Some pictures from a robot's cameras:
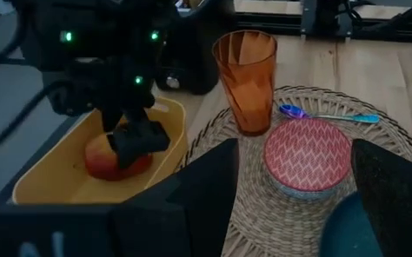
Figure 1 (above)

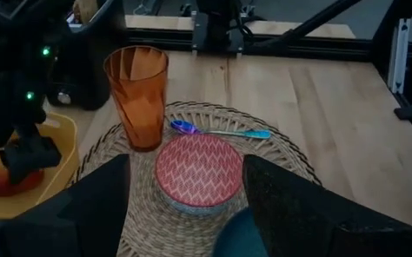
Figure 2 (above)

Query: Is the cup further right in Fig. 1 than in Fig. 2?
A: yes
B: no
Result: A
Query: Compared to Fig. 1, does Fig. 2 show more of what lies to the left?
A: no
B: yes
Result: A
